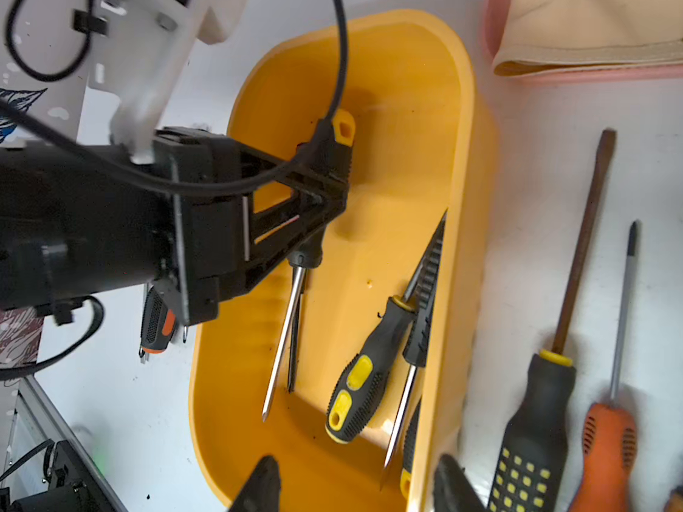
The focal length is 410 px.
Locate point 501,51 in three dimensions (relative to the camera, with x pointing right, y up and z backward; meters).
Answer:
(0.078, 0.092, -0.194)

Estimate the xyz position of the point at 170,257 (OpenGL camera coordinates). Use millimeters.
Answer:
(-65, 0, -157)

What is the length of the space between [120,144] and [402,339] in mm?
165

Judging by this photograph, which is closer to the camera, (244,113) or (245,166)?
(245,166)

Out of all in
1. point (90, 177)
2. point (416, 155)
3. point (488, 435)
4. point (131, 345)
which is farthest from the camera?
point (131, 345)

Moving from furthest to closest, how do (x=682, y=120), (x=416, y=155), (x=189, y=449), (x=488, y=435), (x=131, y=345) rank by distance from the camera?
(x=131, y=345) > (x=189, y=449) > (x=416, y=155) > (x=488, y=435) > (x=682, y=120)

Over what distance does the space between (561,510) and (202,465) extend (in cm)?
19.0

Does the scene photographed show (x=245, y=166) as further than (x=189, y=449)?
No

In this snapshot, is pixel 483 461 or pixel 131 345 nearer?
pixel 483 461

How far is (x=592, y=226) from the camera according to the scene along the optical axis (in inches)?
7.25

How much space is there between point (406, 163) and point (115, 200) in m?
0.16

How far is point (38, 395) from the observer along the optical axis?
59.5 cm

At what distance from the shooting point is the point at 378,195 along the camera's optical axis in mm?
256

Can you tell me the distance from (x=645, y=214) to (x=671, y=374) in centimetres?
6.2

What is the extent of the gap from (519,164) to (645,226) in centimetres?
6.1

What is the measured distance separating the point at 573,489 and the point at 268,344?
192 mm

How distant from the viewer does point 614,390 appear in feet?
0.57

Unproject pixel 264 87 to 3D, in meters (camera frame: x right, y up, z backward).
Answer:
(-0.047, 0.095, -0.246)

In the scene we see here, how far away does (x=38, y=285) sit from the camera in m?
0.14

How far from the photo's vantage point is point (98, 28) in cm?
15.7

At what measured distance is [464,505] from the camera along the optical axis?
0.252 ft

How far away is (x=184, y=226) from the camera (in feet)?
0.49

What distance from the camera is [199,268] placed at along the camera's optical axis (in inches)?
6.08
